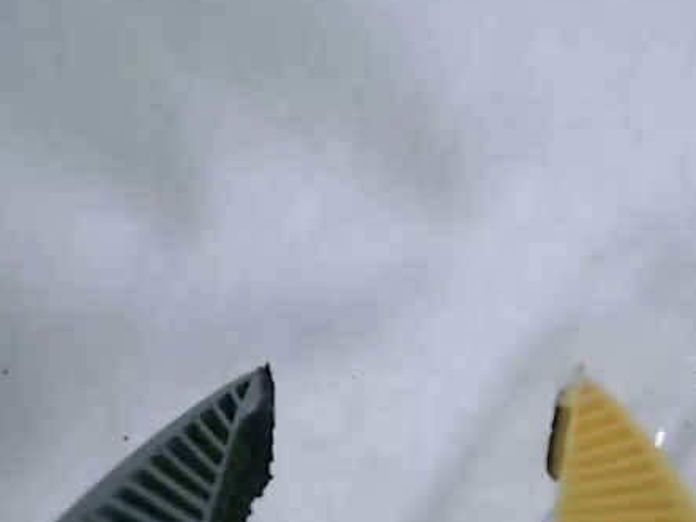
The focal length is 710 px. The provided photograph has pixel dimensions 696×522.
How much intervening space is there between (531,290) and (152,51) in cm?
9.0

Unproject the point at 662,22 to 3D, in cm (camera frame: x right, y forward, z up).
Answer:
(5.7, 13.4, 4.4)

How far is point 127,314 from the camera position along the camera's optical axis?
145 millimetres

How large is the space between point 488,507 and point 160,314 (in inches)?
3.45

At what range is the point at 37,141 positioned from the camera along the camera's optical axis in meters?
0.133

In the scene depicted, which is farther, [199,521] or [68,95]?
[68,95]

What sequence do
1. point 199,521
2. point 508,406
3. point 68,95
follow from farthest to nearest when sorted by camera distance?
point 508,406 > point 68,95 > point 199,521

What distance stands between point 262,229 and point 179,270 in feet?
0.062

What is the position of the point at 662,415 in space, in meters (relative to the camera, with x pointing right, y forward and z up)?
(0.073, 0.168, -0.036)

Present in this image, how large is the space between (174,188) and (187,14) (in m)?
0.032

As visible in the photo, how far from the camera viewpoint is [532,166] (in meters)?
0.142

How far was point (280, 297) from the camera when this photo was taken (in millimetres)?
146

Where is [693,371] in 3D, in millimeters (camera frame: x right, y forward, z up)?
(79, 166, -25)

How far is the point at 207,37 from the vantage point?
129mm

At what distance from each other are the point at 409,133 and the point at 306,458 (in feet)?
0.251

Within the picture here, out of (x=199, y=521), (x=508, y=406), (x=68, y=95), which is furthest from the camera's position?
(x=508, y=406)

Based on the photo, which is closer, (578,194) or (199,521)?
(199,521)

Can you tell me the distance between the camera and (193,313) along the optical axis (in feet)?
0.478

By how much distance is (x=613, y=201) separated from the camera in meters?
0.144

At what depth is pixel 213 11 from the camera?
0.420 ft

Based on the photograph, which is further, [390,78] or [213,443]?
[390,78]

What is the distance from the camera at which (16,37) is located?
0.416 ft
